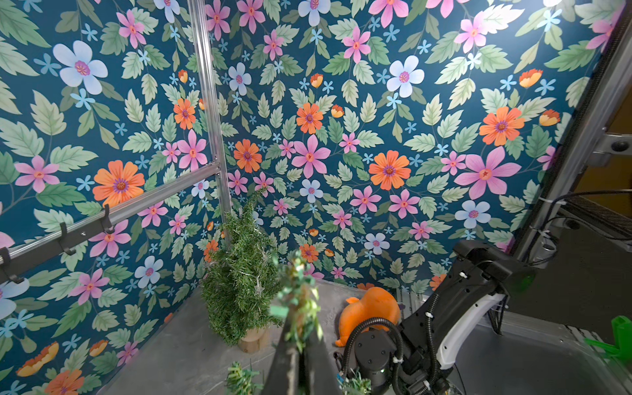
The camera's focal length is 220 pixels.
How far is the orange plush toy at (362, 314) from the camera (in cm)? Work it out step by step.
Real span ≈ 19.4 cm
Edges: (339, 324), (396, 300)
Span in pixels = sqrt((396 - 339)^2 + (324 - 300)^2) = 62 px
Distance from the camera = focal length * real span / span in pixels = 220 * 19.4 / 62 = 68.8 cm
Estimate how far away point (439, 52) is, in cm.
53.8
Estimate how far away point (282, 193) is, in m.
0.860
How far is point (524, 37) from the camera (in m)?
0.482
